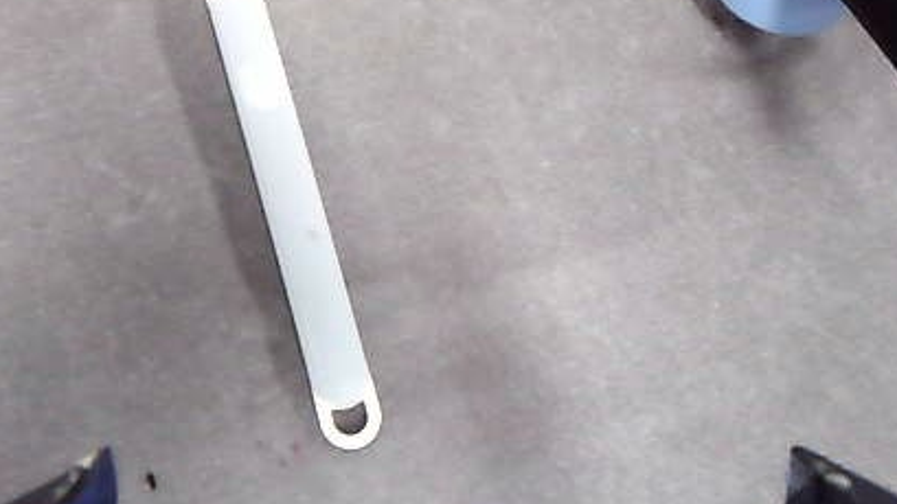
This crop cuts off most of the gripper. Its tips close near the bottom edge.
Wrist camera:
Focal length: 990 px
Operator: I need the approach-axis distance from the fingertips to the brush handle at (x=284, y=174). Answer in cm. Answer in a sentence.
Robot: Moving straight along its axis, the tool tip reaches the level of the brush handle at (x=284, y=174) after 19.8 centimetres.
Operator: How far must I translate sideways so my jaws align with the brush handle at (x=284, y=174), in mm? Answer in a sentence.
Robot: I need to move sideways to line up with the brush handle at (x=284, y=174), and the move is 54 millimetres to the left.
